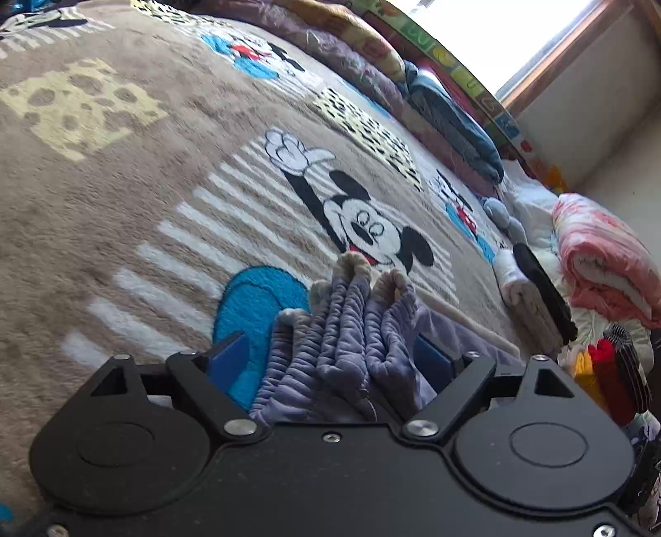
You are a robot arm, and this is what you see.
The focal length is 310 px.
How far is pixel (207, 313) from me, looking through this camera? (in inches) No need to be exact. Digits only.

6

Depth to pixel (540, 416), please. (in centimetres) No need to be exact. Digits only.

6

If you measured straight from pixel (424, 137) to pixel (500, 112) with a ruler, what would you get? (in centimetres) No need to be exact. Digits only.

73

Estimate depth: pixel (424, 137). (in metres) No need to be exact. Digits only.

1.01

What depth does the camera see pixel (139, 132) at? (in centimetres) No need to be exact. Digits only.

19

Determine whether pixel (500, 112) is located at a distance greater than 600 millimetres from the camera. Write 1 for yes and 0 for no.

1

